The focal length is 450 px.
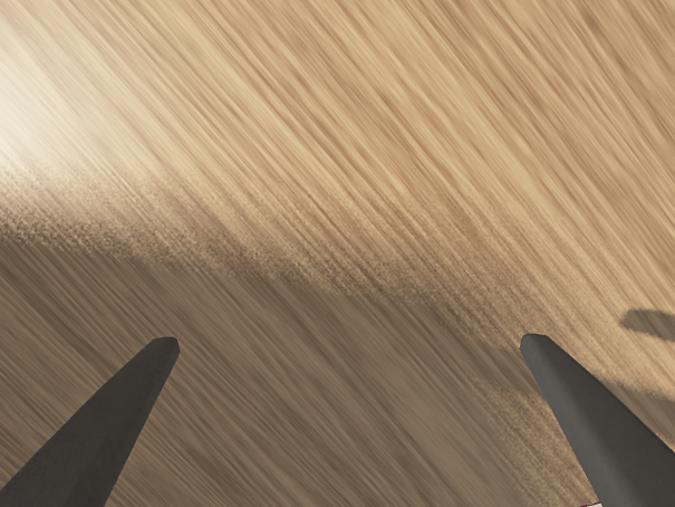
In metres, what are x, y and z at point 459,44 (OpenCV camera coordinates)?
(0.034, -0.058, 0.125)

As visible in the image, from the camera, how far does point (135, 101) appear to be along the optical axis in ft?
0.452

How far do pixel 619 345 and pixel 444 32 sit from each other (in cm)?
10.8

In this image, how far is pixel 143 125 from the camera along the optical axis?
0.139 meters

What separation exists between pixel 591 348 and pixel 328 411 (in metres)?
0.088

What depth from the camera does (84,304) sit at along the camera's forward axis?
0.157 m

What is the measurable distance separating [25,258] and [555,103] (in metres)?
0.176

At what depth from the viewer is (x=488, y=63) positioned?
12.5 centimetres

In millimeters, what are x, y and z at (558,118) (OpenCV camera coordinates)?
(62, -38, 126)

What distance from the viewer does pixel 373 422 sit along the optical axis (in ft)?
0.511

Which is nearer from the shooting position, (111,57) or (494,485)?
(111,57)

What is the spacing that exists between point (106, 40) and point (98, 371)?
11.1 centimetres

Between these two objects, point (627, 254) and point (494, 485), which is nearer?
point (627, 254)

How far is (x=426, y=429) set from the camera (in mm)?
154

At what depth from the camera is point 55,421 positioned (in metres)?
0.170

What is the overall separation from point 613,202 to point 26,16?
0.597ft

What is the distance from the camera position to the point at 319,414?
0.157 m

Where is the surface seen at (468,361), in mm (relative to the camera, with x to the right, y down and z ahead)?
(43, 35, 147)

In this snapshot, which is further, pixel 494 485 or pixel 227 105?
pixel 494 485

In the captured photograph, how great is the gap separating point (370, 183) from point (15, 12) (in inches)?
4.65

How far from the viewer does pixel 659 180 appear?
127 mm
